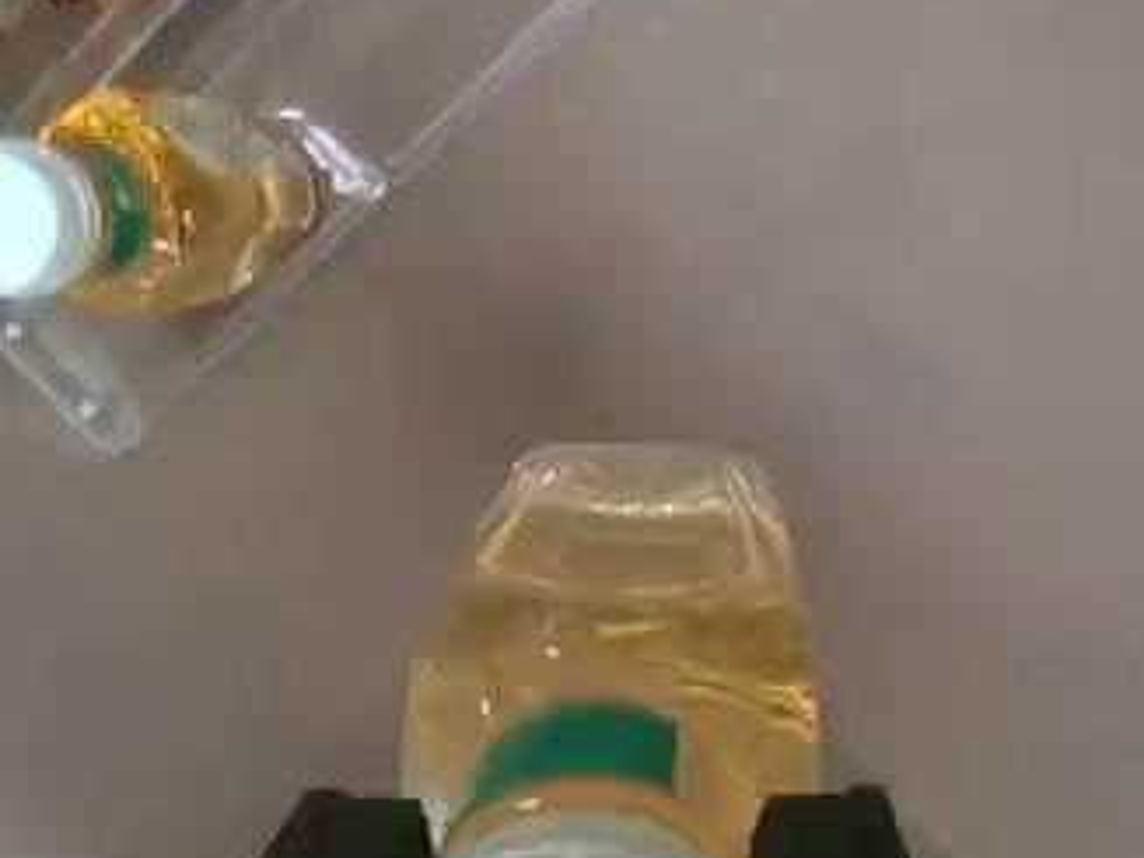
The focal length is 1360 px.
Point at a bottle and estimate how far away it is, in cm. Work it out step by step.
Position in the image: (148, 204)
Edge pixels: (105, 308), (132, 92)
Size in the image = sqrt((132 - 105)^2 + (308 - 92)^2) = 218 px
True size: about 6.7 cm
Depth = focal length * true size / size in the image = 1360 * 6.7 / 218 = 41.8 cm
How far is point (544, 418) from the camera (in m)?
0.51
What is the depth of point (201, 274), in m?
0.44
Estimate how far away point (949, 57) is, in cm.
48.3
